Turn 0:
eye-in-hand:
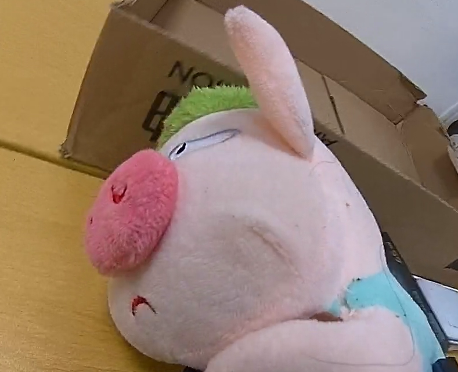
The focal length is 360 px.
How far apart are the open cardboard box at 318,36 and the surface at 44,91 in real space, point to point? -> 38.4 centimeters
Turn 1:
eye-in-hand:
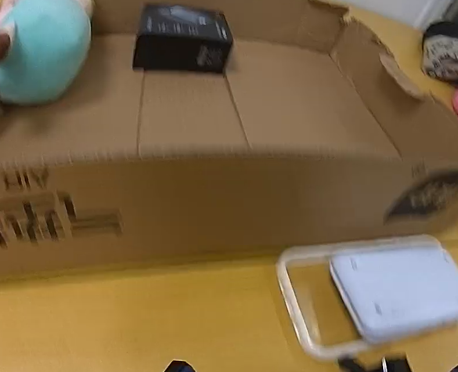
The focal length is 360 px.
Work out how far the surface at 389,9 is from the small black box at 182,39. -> 81.5 centimeters
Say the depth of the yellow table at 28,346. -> 16.2 centimeters
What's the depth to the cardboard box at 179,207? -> 17.9 centimeters
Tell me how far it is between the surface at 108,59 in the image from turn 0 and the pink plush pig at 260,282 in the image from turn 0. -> 12.3 centimeters
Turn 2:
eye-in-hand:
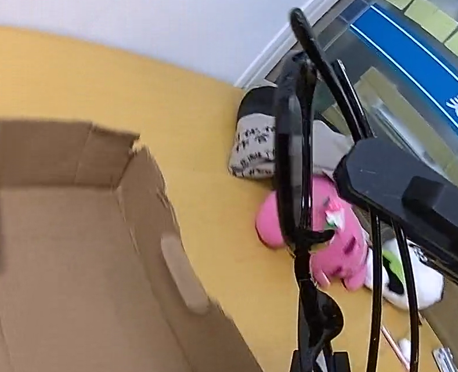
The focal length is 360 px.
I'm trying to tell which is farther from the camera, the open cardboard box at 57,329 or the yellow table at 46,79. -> the yellow table
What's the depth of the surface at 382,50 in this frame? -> 85.0 centimeters
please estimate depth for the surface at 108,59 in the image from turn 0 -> 15.1 centimeters
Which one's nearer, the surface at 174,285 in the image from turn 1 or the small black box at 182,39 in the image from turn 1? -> the surface at 174,285 in the image from turn 1
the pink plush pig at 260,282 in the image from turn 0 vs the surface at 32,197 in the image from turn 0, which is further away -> the surface at 32,197 in the image from turn 0
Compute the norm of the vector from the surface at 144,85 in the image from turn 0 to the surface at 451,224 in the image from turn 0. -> 24.3 centimeters
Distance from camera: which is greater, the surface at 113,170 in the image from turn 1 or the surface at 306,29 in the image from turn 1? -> the surface at 306,29 in the image from turn 1
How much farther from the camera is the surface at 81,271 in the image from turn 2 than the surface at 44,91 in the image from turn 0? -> 11.4 centimeters
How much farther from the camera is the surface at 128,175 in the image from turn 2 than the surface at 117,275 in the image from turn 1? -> 22.0 centimeters
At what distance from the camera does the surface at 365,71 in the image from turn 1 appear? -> 40.6 centimeters
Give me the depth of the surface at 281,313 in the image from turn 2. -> 45.0 centimeters
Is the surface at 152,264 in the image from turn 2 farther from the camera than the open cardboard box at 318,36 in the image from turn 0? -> nope
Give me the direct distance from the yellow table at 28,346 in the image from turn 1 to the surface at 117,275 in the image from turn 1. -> 6.9 centimeters
